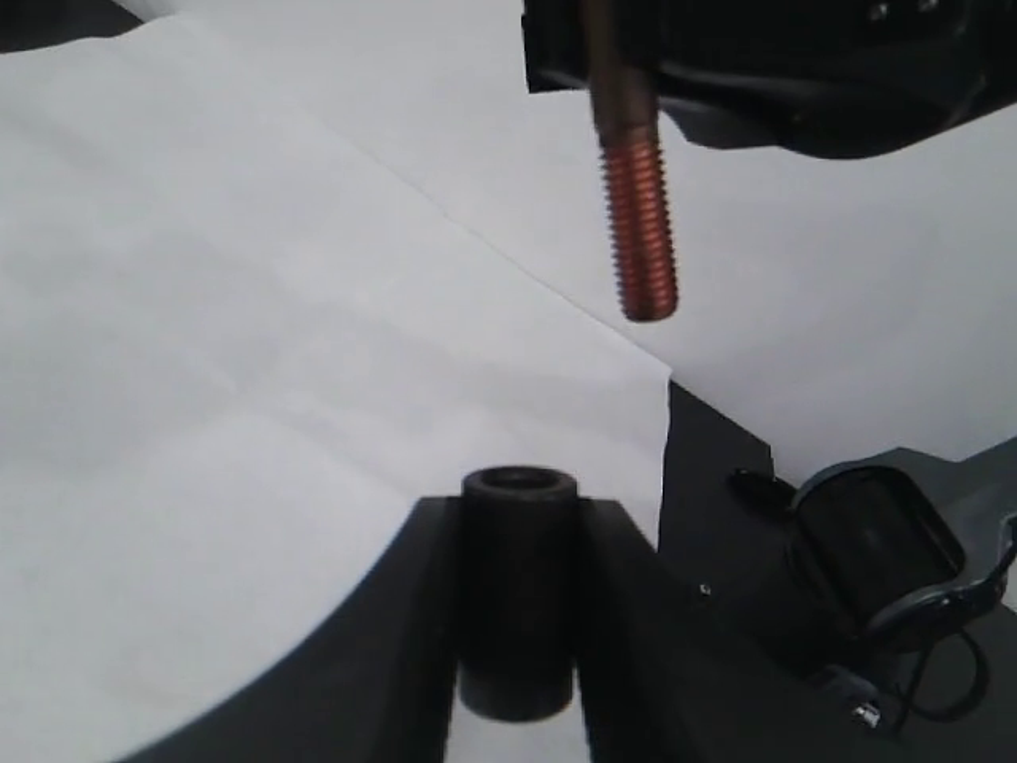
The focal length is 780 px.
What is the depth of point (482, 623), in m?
0.107
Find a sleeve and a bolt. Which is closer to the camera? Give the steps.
Sleeve: pixel (517, 588), depth ≈ 10.6 cm
Bolt: pixel (636, 223), depth ≈ 16.1 cm
Compare the depths: 10.6 < 16.1
Answer: sleeve
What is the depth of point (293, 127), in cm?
69.5
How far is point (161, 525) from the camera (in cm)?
36.6
